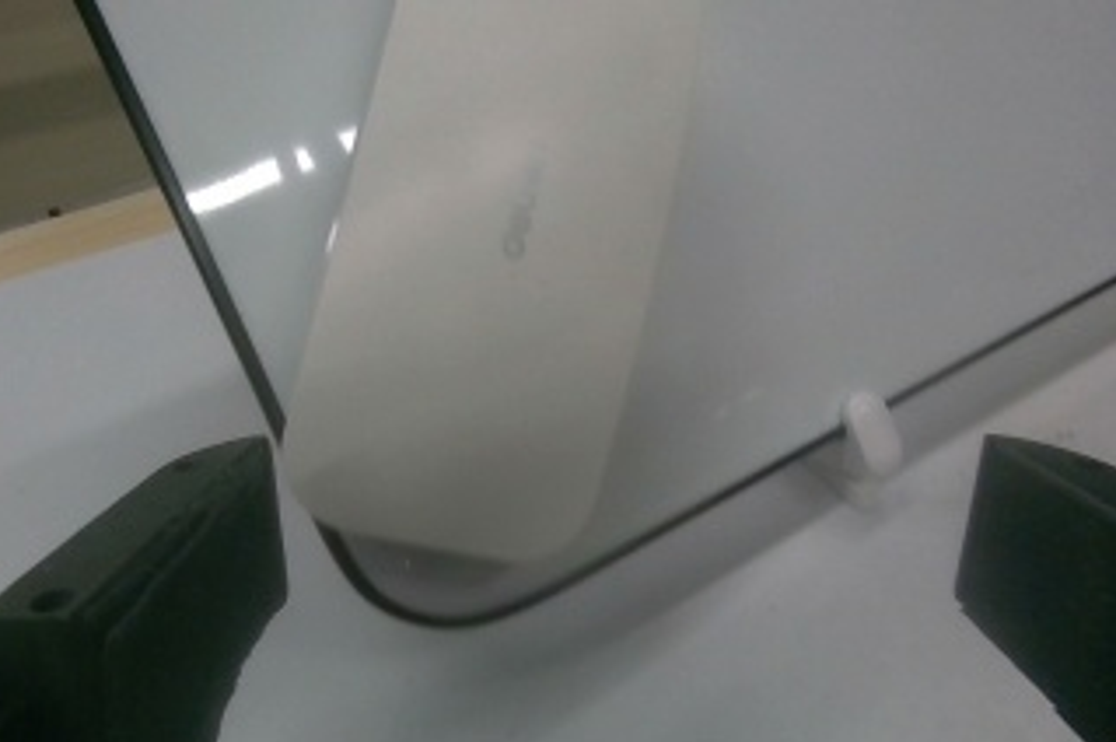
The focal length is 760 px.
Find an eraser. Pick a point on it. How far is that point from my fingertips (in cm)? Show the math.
Where the fingertips would meet: pixel (607, 470), depth ≈ 11.4 cm
Eraser: pixel (502, 264), depth ≈ 15.7 cm
Forward = object depth - fingertip depth = 15.7 - 11.4 = 4.3 cm
Right of the fingertips ≈ -1.8 cm
Down from the fingertips ≈ -4.0 cm
Total distance = sqrt(forward^2 + right^2 + down^2) = sqrt(4.3^2 + (-1.8)^2 + (-4.0)^2) = 6.1 cm
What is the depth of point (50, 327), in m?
0.310
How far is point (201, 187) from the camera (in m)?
0.148
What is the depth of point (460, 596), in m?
0.169
